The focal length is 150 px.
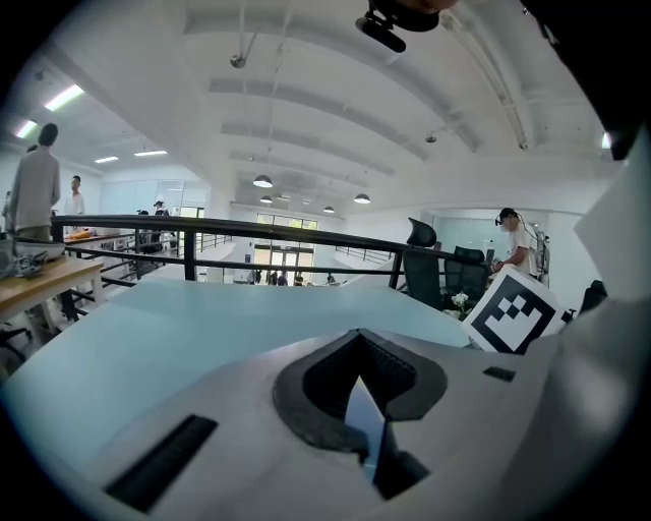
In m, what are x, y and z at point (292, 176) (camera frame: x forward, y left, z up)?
(5.697, 1.183, 3.125)

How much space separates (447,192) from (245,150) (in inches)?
239.43

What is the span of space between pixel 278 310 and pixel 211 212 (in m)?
5.682

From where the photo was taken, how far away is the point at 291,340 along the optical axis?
328 mm

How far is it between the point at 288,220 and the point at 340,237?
19.931 ft

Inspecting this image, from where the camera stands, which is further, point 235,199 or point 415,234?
point 235,199

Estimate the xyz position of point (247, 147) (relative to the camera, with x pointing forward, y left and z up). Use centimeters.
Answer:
(394.0, 232.9, 337.1)

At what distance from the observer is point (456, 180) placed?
2.895m

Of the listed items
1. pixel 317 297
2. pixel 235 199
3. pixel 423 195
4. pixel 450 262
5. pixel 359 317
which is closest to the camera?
pixel 359 317

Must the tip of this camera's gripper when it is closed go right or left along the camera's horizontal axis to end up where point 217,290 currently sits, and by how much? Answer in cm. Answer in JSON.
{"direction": "left", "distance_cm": 40.9}

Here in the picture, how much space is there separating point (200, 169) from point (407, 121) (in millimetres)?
5247

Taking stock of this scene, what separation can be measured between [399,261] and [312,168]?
17.095ft

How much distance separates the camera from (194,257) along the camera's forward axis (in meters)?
0.698

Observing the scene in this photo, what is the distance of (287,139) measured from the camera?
3.681 m

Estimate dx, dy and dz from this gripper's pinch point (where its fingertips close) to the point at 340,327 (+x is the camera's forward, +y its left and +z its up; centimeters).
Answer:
(30.1, -4.4, -15.6)

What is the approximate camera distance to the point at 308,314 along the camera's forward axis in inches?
18.18

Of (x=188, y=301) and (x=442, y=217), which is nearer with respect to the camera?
(x=188, y=301)

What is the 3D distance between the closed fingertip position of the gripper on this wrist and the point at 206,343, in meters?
0.318

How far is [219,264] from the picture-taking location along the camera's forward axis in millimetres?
783

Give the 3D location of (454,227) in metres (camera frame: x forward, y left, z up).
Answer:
(3.934, -4.209, 0.853)

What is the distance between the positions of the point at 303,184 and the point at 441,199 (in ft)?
16.714

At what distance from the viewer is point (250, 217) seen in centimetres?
639.1

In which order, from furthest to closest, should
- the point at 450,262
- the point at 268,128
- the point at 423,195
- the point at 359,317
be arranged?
the point at 423,195
the point at 268,128
the point at 450,262
the point at 359,317

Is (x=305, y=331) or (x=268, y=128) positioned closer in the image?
(x=305, y=331)

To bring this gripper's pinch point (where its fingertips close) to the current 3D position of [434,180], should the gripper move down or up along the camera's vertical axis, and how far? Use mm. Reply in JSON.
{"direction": "up", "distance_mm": 2123}

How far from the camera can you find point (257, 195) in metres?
6.295

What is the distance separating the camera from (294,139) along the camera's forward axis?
3.723m
